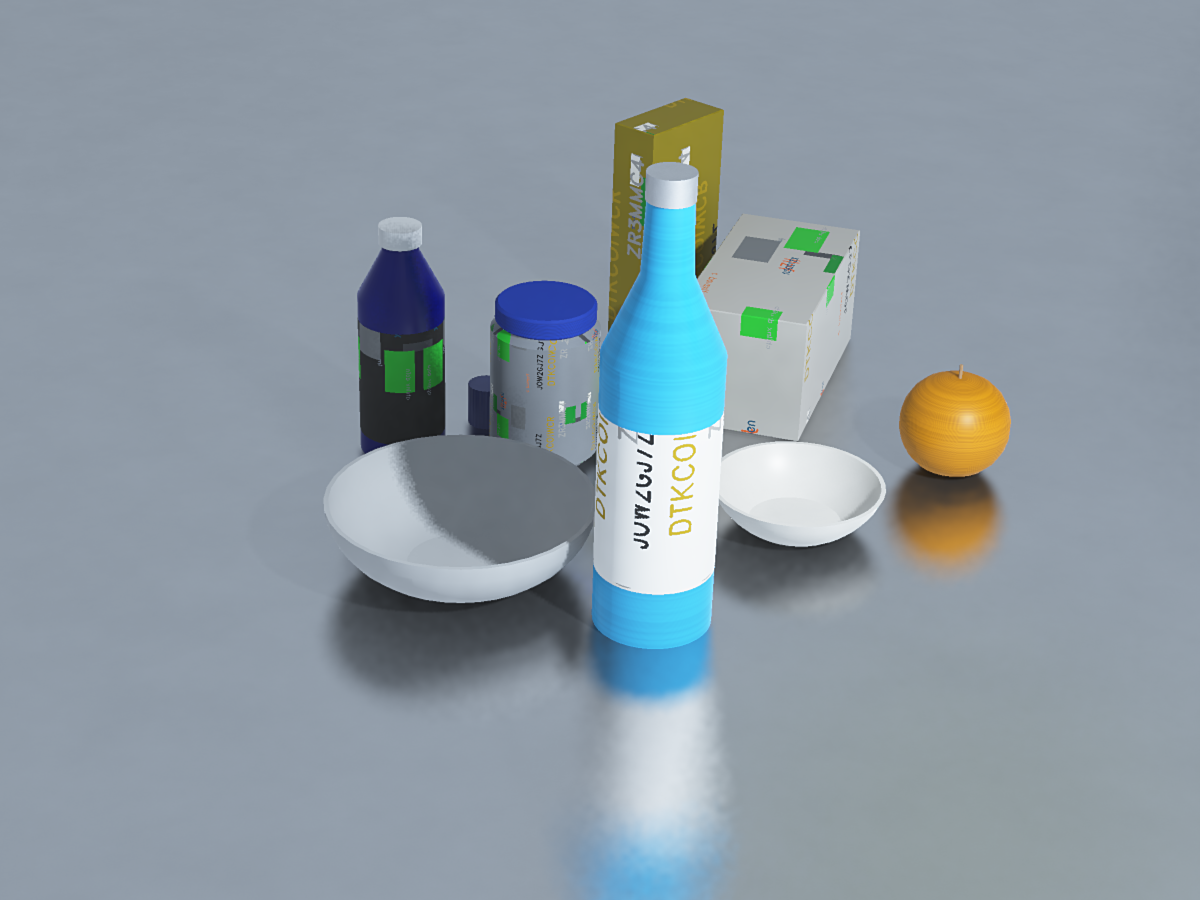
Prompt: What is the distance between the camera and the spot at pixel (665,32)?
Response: 2.49 m

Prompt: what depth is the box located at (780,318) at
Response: 1.61 m

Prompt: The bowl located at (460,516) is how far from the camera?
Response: 1.52 m

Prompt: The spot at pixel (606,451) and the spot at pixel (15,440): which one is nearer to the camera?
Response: The spot at pixel (606,451)

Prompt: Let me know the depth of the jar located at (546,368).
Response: 1.55 m

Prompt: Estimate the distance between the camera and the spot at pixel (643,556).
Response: 1.37 m

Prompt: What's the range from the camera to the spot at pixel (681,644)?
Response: 1.40 m

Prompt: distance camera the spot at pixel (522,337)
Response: 1.55 m

